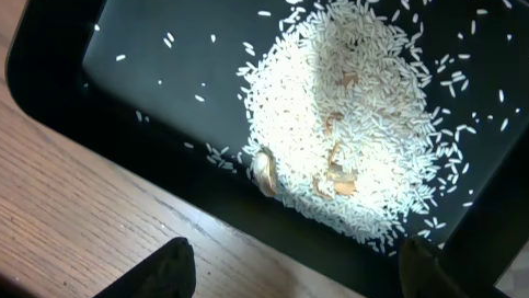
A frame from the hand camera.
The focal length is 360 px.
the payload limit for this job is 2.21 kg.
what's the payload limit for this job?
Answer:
2.21 kg
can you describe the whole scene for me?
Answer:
a black tray with raised sides sits on a wood-grain surface, seen from above. white grains that look like rice are heaped inside with some scattered around, and a few brownish pieces poke out of the heap. two dark gripper fingers reach in from the bottom of the view.
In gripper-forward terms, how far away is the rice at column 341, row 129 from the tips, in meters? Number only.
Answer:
0.112
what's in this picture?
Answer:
a black tray on a wooden surface holds a pile of white rice-like grains with a few tan bits mixed in, and dark gripper tips show at the bottom edge.
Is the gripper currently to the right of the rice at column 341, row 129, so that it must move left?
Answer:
no
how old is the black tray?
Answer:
i can't tell the tray's age from a photo.
